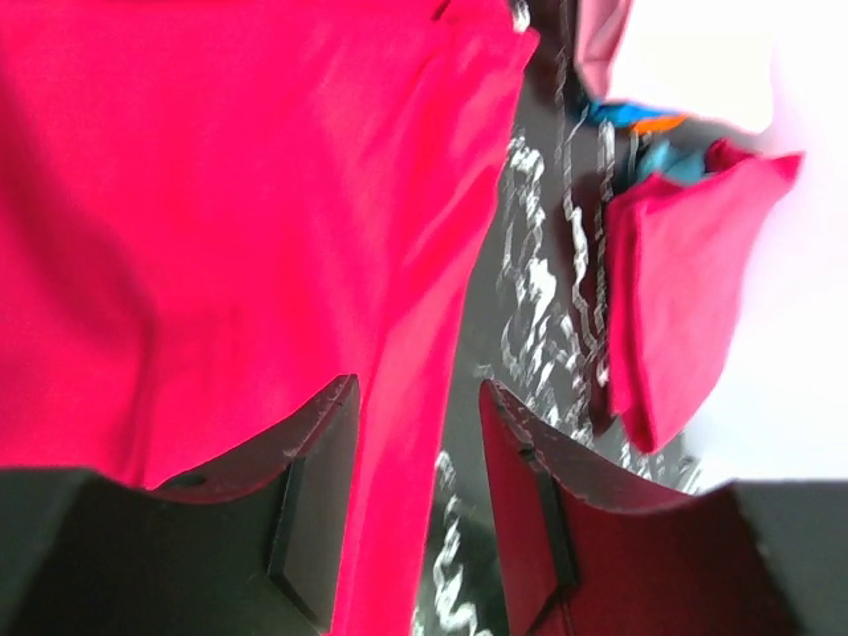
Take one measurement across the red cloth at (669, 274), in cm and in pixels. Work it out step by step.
Physical size ≈ 26.5 cm
Endpoints: (617, 412), (722, 140)
Size in the image = sqrt((722 - 617)^2 + (412 - 140)^2) = 292 px
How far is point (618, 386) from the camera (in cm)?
43.0
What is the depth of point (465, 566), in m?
0.323
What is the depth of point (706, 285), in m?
0.425
